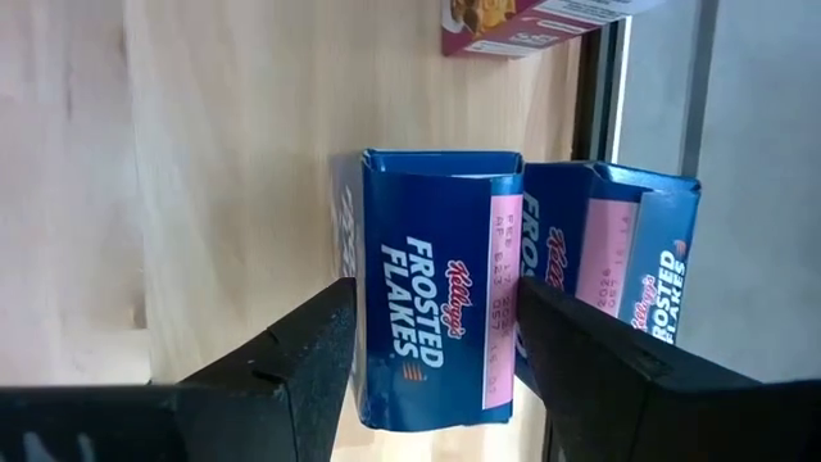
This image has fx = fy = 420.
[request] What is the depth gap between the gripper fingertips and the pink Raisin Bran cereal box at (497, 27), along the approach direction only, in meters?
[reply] 0.086
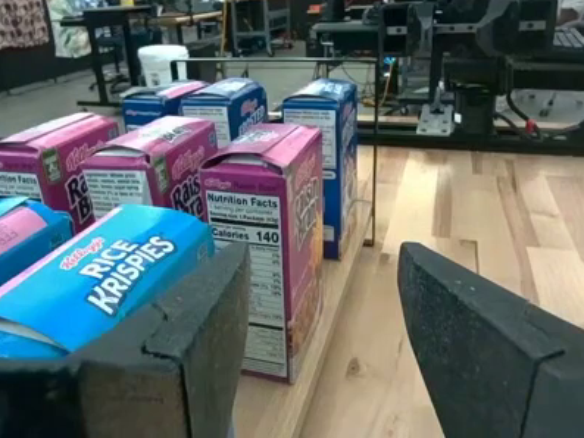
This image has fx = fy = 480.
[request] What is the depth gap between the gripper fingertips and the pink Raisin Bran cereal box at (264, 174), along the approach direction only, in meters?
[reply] 0.103
